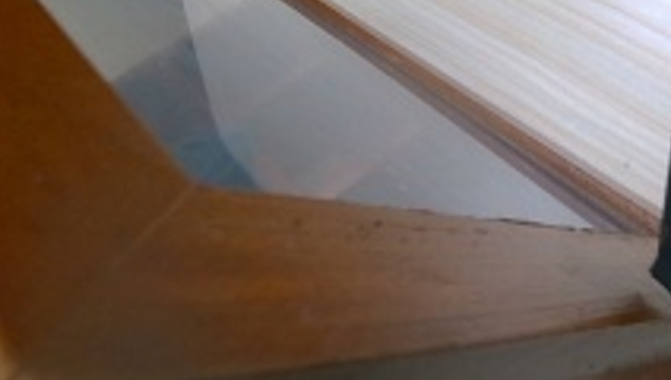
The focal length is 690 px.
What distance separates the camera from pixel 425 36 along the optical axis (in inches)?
14.25

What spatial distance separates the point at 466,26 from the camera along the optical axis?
0.358 meters

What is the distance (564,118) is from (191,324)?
280 mm

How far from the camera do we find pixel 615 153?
0.282 m

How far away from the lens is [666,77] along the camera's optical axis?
0.983 feet

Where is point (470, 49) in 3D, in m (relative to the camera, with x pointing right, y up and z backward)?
(0.070, 0.073, -0.347)

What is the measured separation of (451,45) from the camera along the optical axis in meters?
0.352

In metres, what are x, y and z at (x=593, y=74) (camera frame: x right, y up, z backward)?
(0.123, 0.055, -0.314)

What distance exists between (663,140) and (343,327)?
26.3 centimetres

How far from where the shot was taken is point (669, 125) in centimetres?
28.4

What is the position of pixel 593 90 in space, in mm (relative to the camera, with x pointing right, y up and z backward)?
(120, 46, -307)

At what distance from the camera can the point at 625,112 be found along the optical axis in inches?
11.59

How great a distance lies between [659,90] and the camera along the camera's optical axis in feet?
0.973

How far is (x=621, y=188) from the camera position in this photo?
270 mm
